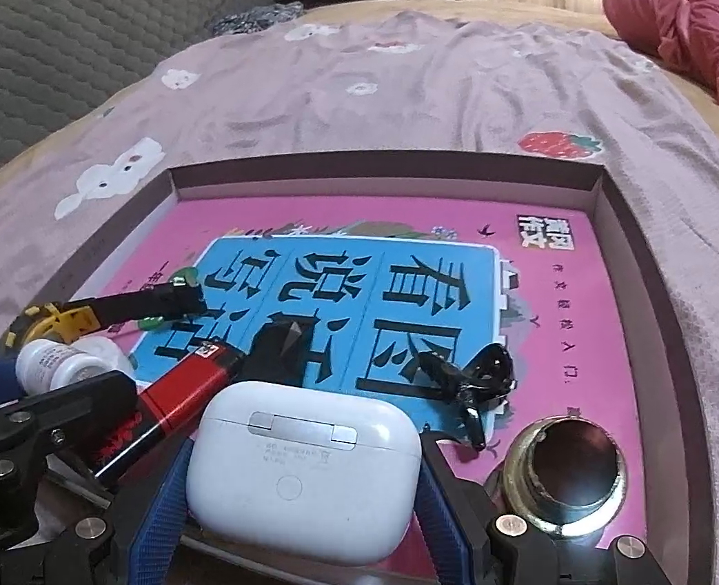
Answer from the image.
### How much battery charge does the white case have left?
The photo can't show how much charge the case has left.

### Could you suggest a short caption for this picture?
A gripper at work over a tray of odds and ends

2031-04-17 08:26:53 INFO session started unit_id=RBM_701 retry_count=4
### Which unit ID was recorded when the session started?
The recorded unit ID was RBM_701.

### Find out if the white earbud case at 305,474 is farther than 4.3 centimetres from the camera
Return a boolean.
true

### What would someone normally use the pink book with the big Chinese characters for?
It's normally used to help children learn to describe pictures and write about them.

